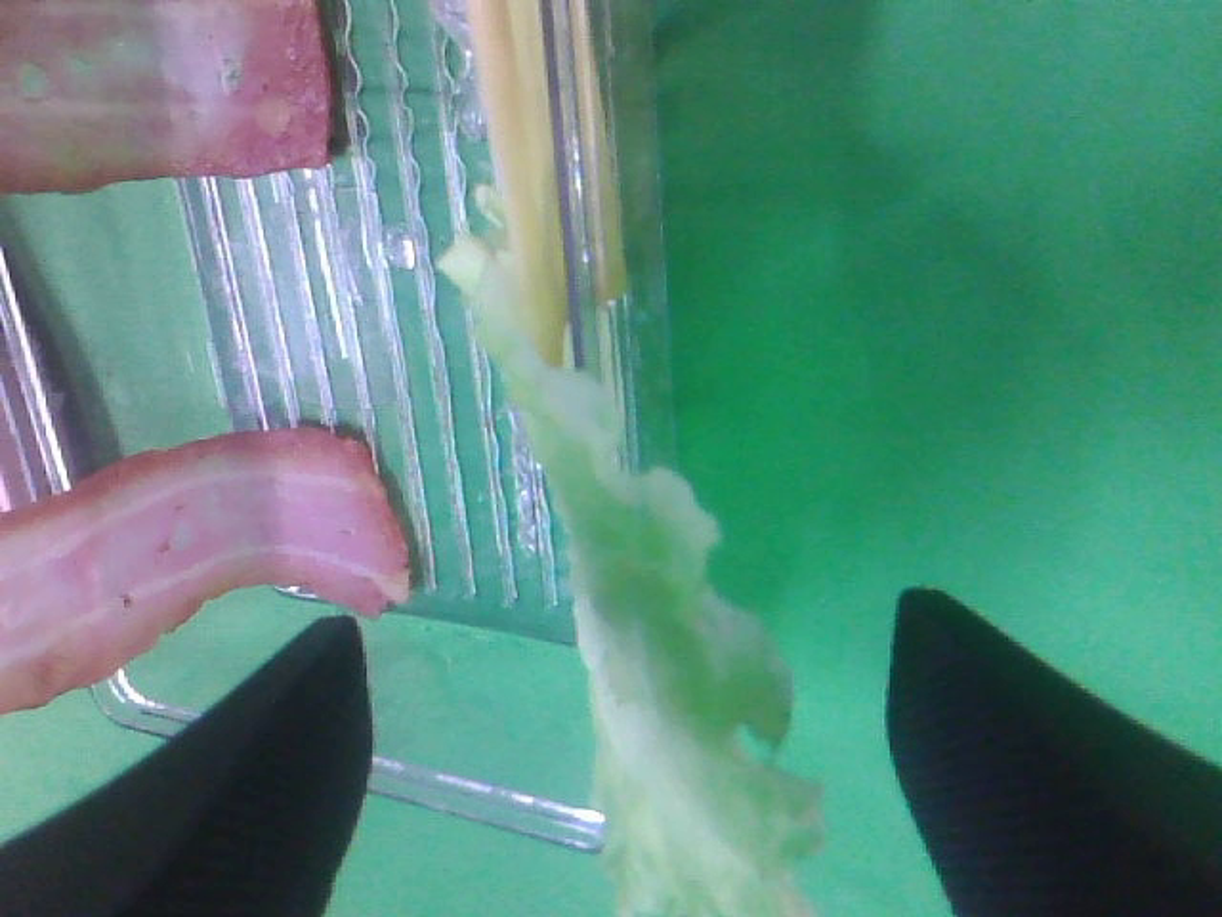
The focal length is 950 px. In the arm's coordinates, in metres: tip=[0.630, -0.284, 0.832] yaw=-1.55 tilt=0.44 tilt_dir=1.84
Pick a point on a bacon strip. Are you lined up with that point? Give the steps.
Bacon strip: at (107, 562)
Going straight down, the gripper lands at: (773, 413)
Gap right in the image ≈ -0.133 m
Gap up in the image ≈ -0.043 m
Image right, in the arm's axes = (cos(yaw), sin(yaw)) = (cos(-1.55), sin(-1.55)) = (0.021, -1.000)
Image up, in the arm's axes = (-sin(yaw), cos(yaw)) = (1.000, 0.021)
Move = gap right × image right + gap up × image up = -0.133 × (0.021, -1.000) + (-0.043) × (1.000, 0.021) = (-0.046, 0.132) m
Goal = tip + move = (0.630, -0.284) + (-0.046, 0.132) = (0.584, -0.152) m
Length of the move = √((-0.046)² + 0.132²) = 0.140 m
Lined up (within 0.02 m)? 0.140 ≥ 0.02, so no
